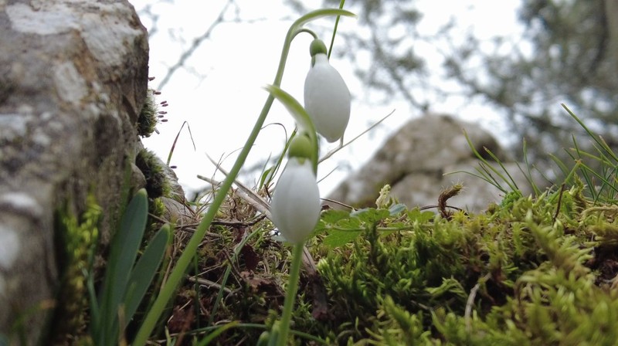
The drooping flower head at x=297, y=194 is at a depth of 18 centimeters.
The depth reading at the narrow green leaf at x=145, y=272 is 21 centimeters.
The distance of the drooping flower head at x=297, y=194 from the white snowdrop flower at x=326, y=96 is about 4 centimeters.
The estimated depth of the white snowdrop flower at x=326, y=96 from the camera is 21 centimeters.
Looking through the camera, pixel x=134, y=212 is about 21 centimeters away.
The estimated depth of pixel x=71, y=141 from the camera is 19 centimeters.
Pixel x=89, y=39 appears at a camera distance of 22 centimeters.
